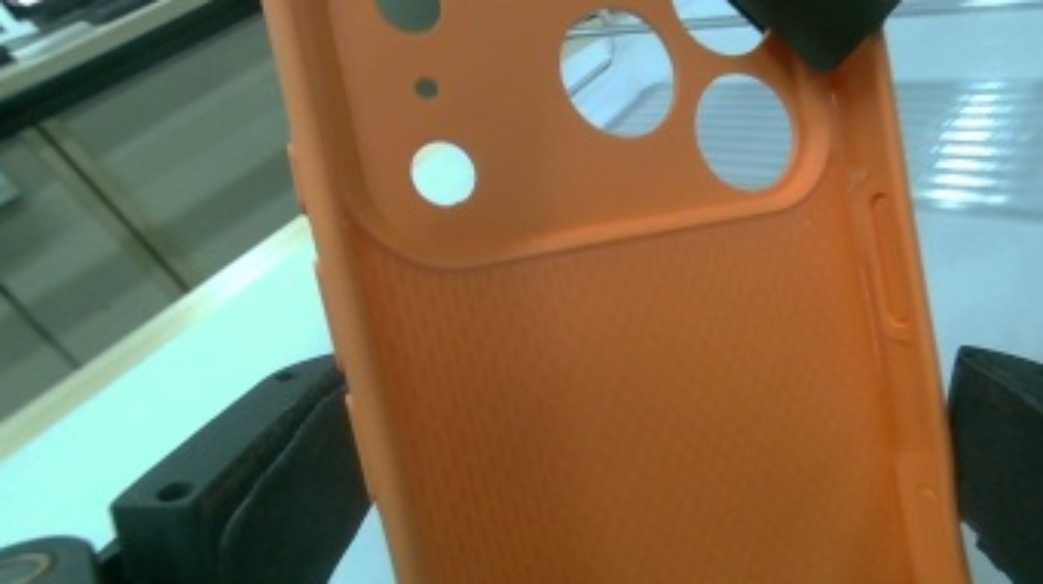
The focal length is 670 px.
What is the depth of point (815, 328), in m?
0.087
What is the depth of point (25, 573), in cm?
5.7
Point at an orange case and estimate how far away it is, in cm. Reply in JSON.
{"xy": [634, 347], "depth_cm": 8.2}
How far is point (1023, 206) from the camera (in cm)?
22.6
